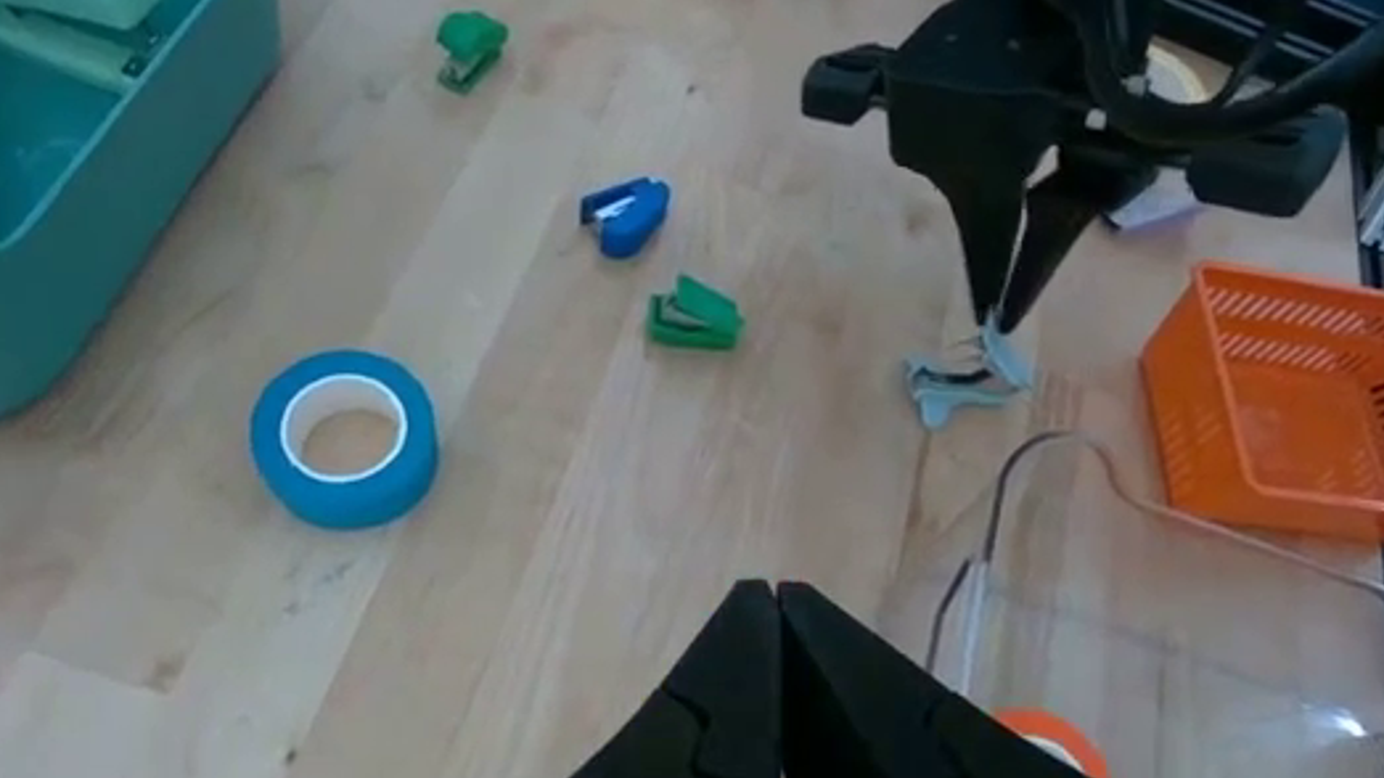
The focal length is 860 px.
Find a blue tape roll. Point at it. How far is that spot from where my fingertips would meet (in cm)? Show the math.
Where the fingertips would meet: pixel (769, 611), depth ≈ 11.0 cm
Blue tape roll: pixel (345, 382), depth ≈ 31.0 cm
Ahead = object depth - fingertip depth = 31.0 - 11.0 = 20.0 cm
Right of the fingertips ≈ -13.5 cm
Down from the fingertips ≈ -4.8 cm
Straight-line distance = √(ahead² + right² + down²) = √(20.0² + (-13.5)² + (-4.8)²) = 24.6 cm
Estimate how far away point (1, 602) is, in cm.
27.9
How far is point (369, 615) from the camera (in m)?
0.301
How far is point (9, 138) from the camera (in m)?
0.344
